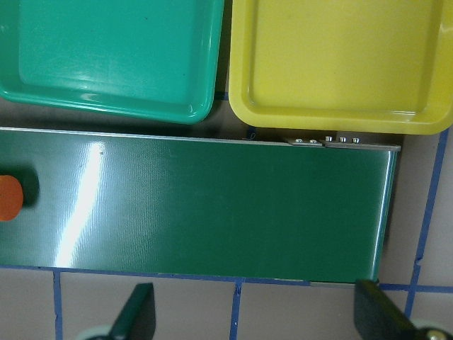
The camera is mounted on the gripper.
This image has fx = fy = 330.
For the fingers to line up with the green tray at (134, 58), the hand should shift 12 cm to the left.
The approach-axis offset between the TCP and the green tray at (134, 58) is 24 cm.
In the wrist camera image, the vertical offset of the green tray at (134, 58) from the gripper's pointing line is 17 cm up.
